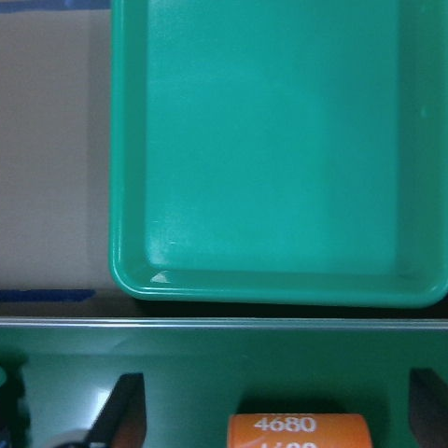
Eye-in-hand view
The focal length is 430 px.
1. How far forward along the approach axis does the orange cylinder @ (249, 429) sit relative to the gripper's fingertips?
Something like 80 mm.
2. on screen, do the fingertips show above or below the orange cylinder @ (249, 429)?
The fingertips appear above the orange cylinder @ (249, 429) in the picture.
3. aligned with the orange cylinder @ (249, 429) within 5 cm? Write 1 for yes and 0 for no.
0
